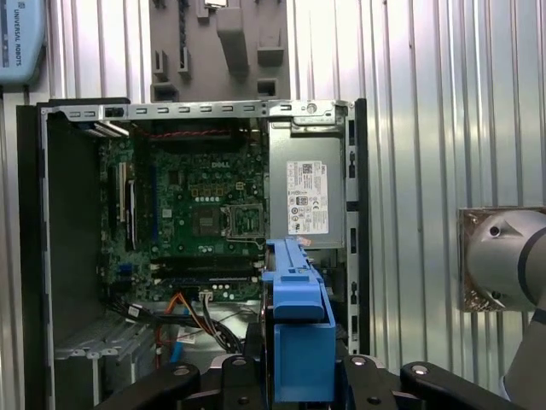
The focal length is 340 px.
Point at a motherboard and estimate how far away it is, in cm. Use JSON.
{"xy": [184, 218], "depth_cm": 50.0}
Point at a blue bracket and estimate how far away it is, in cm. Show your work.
Location: (304, 341)
Edge pixels: (275, 323), (333, 317)
Size in the image = sqrt((333 - 275)^2 + (323 - 317)^2) = 58 px
Real size: about 2.1 cm
Distance = focal length * real size / size in the image = 340 * 2.1 / 58 = 12.3 cm
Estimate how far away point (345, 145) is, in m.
0.35
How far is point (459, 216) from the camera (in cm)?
52.2
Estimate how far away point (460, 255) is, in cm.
52.5
